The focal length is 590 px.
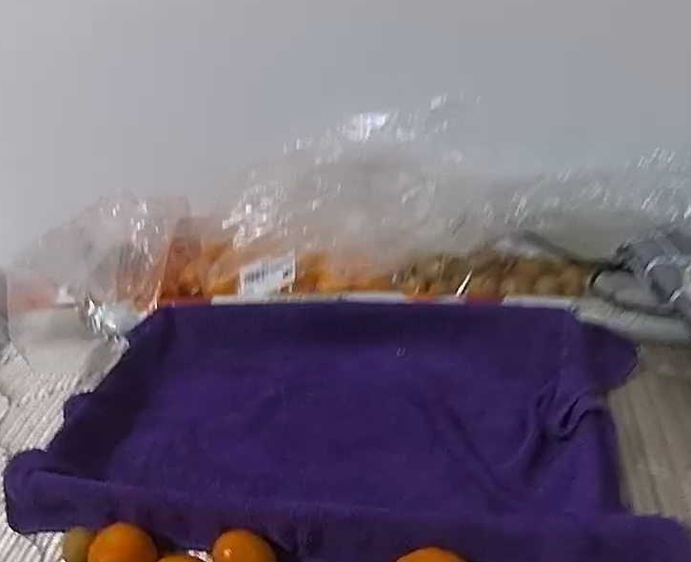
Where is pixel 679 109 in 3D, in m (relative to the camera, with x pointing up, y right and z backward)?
(0.179, 0.301, -0.476)

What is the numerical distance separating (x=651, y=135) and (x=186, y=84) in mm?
459

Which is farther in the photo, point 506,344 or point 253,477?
point 506,344

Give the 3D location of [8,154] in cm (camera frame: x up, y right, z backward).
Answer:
(18.1, -43.4, -65.0)

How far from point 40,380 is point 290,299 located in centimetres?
25.4

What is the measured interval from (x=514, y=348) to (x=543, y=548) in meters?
0.19

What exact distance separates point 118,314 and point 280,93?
0.834 ft

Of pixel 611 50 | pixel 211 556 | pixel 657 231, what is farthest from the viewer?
pixel 611 50

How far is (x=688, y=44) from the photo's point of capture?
17.72 inches

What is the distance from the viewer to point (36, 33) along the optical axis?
22.72 inches

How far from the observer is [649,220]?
0.43m

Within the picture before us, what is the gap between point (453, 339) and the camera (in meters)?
0.41

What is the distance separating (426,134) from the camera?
48.7cm

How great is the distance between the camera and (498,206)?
1.473 ft

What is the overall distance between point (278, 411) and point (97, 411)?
130 mm

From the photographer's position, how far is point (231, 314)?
466 millimetres

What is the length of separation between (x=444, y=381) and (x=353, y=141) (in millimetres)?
243

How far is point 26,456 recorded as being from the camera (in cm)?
32.1

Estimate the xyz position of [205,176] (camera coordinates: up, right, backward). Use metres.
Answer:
(0.114, -0.150, -0.606)

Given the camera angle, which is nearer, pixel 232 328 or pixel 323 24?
pixel 232 328

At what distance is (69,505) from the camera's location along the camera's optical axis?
30.3 cm

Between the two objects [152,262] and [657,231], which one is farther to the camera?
[152,262]

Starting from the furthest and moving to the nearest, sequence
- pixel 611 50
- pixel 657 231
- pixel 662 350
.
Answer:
pixel 611 50 → pixel 657 231 → pixel 662 350
